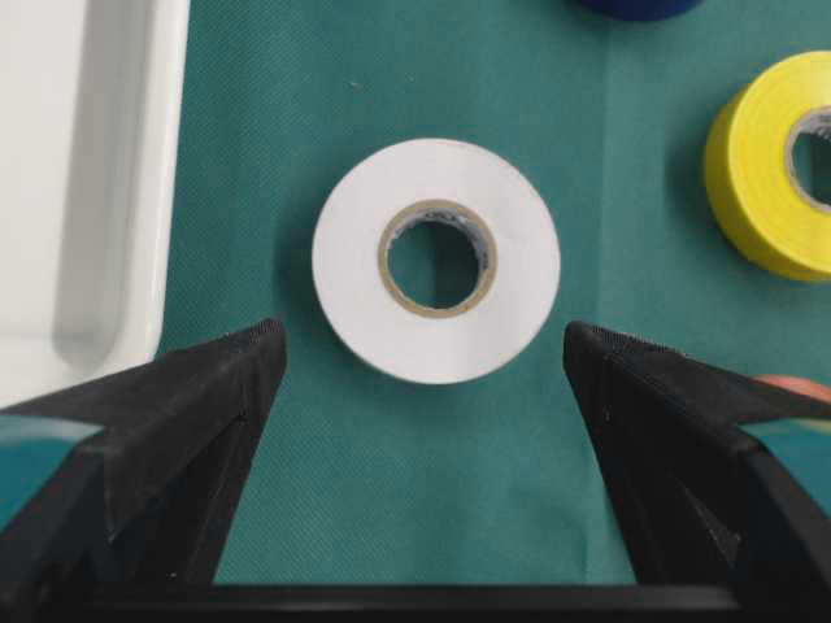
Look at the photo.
The white roll seen at (526, 278) and the yellow roll seen at (753, 182) sit about 8.2 centimeters from each other.
Width-wise, the white roll seen at (526, 278) comes in at 7.6 centimeters.
